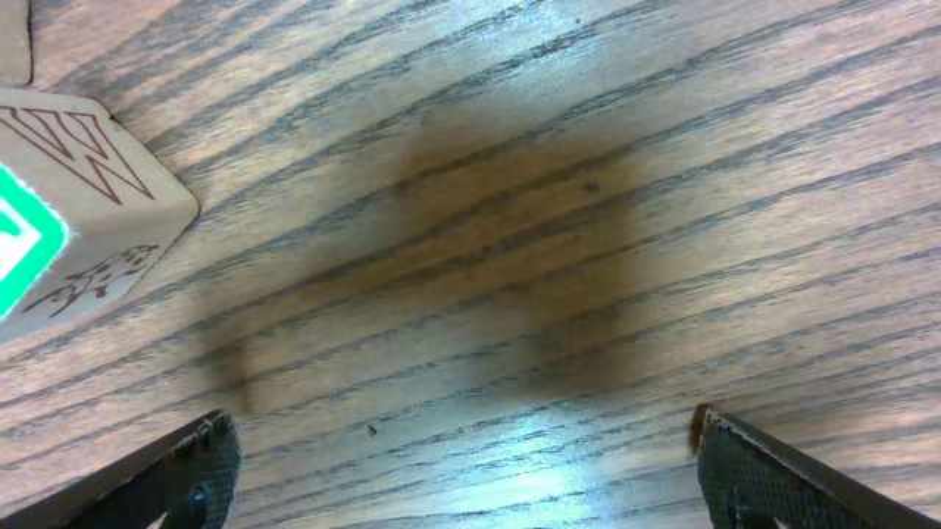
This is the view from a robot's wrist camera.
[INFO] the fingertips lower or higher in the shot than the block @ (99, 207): lower
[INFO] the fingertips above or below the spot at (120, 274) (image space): below
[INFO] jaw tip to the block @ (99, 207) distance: 3 inches
